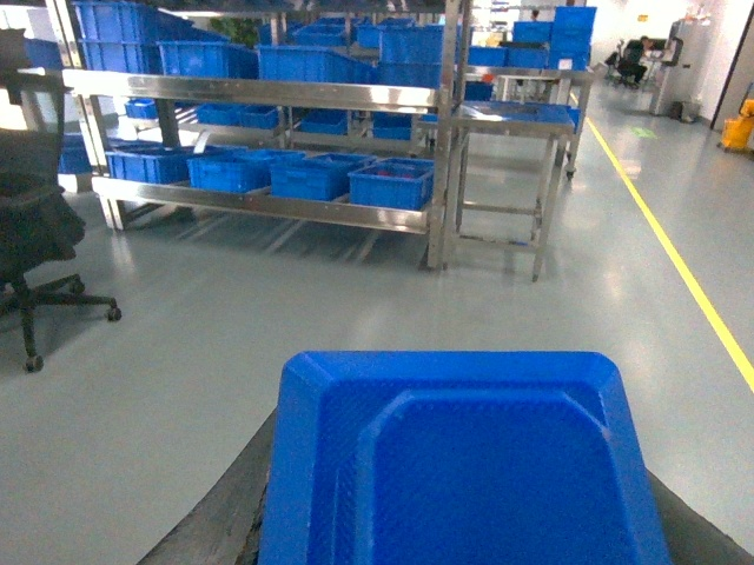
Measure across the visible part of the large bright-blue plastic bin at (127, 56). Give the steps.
Actual span ≈ 36.3 cm
Edge pixels: (84, 54), (159, 59)
Span in the image = √((159 - 84)² + (59 - 54)²) = 75 px
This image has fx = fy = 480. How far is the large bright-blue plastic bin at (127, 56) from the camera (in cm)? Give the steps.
Depth = focal length × actual span / span in the image = 480 × 36.3 / 75 = 232.3 cm
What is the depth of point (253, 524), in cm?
6.3
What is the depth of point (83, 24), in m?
2.277
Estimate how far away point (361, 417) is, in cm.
6.6
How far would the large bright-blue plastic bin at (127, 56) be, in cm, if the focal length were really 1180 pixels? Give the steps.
Depth = focal length × actual span / span in the image = 1180 × 36.3 / 75 = 571.1 cm
